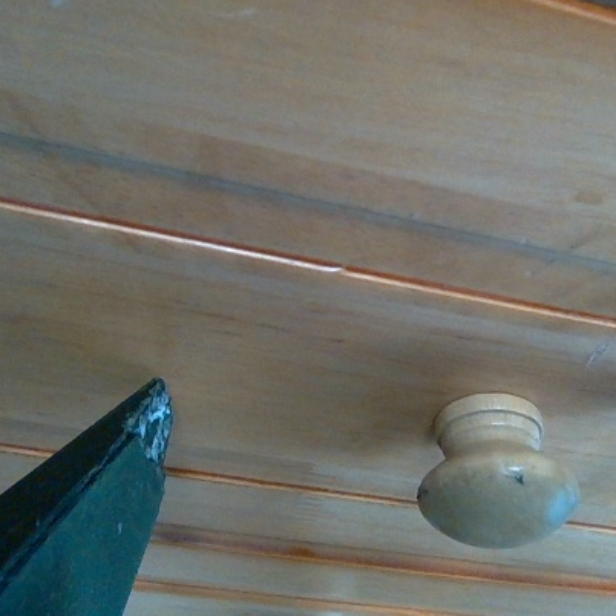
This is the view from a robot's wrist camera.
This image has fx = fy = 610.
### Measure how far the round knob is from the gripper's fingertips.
about 1.9 centimetres

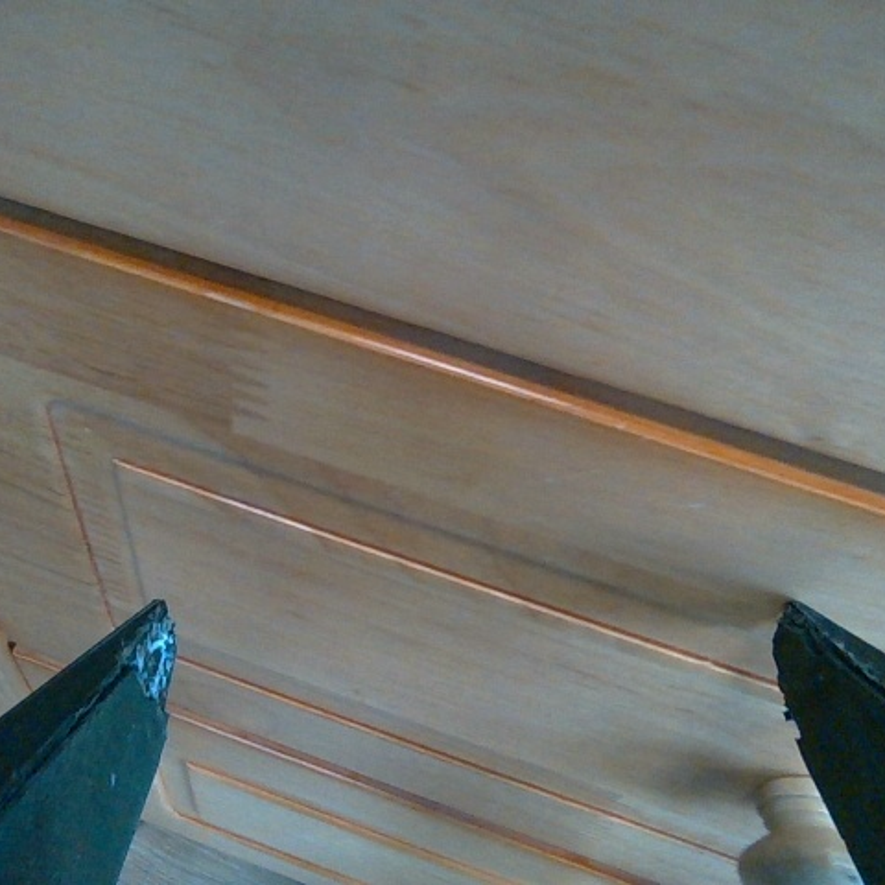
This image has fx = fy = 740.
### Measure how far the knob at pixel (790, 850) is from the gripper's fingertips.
about 7.0 centimetres

